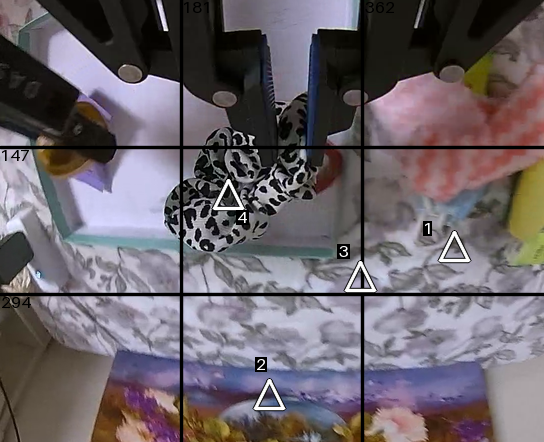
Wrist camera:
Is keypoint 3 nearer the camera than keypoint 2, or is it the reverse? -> Keypoint 3
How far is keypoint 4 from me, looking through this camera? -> 5.7 inches
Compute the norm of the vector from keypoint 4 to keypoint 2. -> 13.7 inches
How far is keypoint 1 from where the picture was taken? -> 10.7 inches
